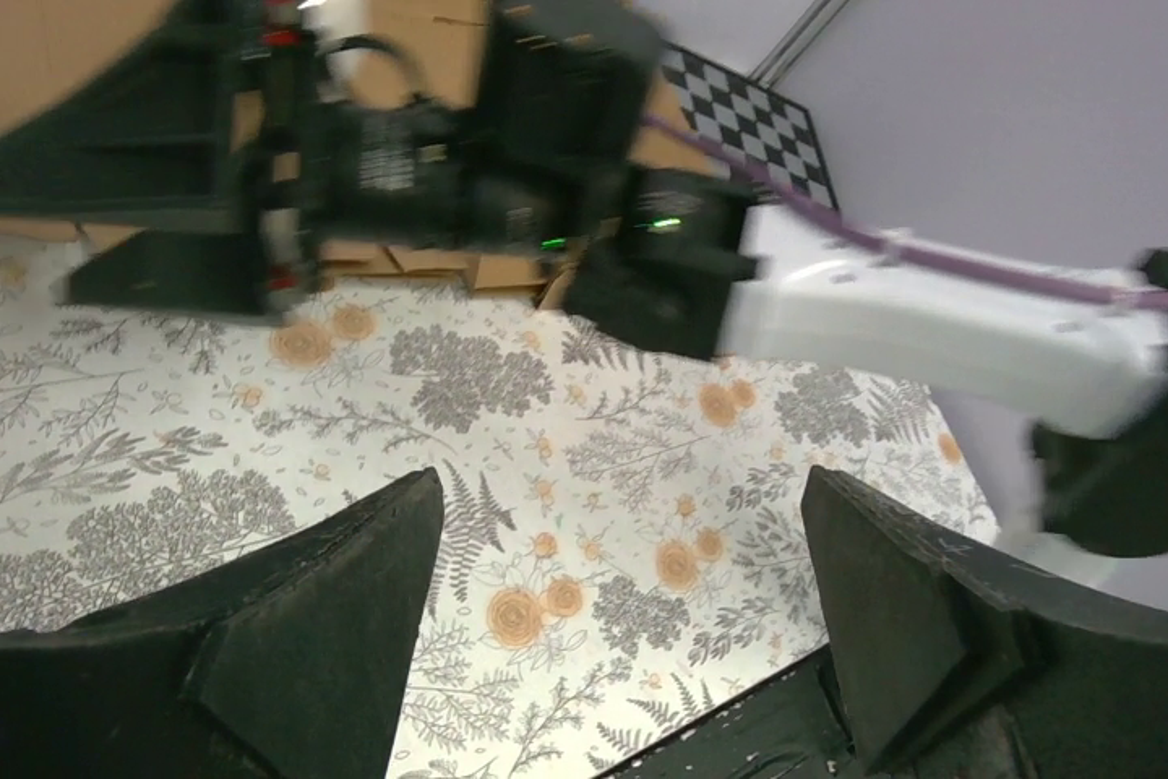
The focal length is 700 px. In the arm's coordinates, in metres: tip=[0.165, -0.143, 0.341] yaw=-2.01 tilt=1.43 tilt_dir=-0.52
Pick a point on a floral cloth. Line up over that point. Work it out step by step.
Floral cloth: at (161, 438)
Where the gripper would land: (322, 685)
Offset right in the picture ~ -0.118 m
Offset up in the picture ~ 0.125 m
Picture right, in the arm's axes = (cos(yaw), sin(yaw)) = (cos(-2.01), sin(-2.01)) = (-0.425, -0.905)
Picture up, in the arm's axes = (-sin(yaw), cos(yaw)) = (0.905, -0.425)
Move = offset right * picture right + offset up * picture up = -0.118 * (-0.425, -0.905) + 0.125 * (0.905, -0.425) = (0.163, 0.054) m
New position = tip + move = (0.165, -0.143) + (0.163, 0.054) = (0.328, -0.089) m
Length of the move = sqrt(0.163**2 + 0.054**2) = 0.172 m
Already lined up (within 0.02 m)? 0.172 >= 0.02, so no
